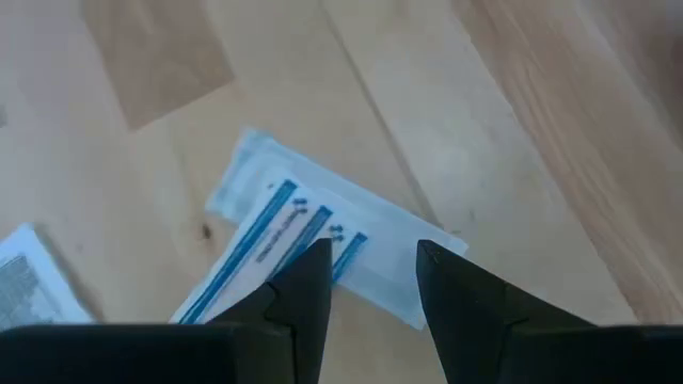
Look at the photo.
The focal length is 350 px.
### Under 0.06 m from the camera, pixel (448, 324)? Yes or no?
No

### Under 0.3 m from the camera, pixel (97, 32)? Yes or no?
Yes

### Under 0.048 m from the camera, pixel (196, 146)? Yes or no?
No

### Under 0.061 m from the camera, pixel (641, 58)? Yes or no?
No

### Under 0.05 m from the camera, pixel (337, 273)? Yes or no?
No

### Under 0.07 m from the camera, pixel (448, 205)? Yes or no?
No

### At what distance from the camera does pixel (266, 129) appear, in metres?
0.115

